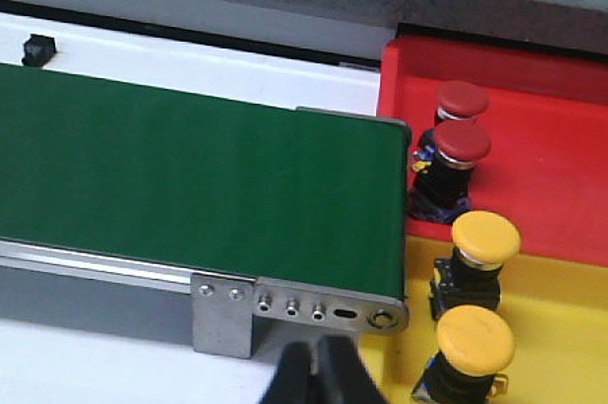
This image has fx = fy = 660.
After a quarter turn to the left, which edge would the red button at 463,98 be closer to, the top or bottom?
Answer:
top
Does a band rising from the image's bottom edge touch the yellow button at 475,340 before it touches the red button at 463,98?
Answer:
yes
